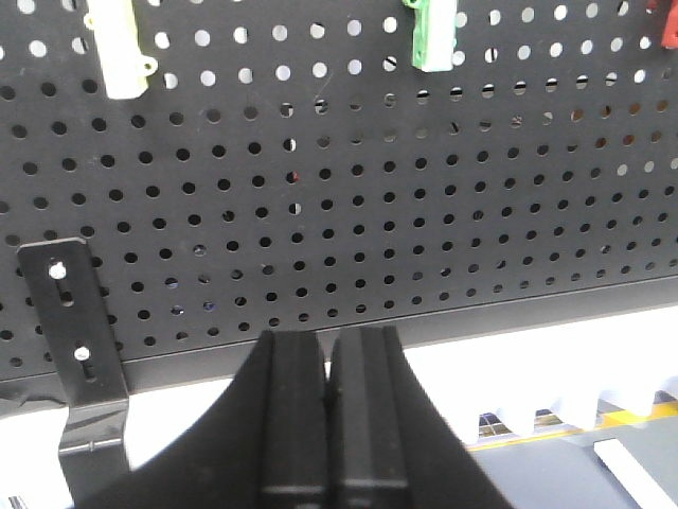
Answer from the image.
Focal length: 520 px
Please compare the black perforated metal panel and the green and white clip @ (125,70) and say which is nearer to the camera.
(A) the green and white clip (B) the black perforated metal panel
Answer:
(A) the green and white clip
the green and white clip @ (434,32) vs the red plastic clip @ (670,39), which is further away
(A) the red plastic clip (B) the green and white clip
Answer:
(A) the red plastic clip
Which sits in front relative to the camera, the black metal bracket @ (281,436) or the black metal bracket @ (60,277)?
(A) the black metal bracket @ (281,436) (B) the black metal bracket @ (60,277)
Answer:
(A) the black metal bracket @ (281,436)
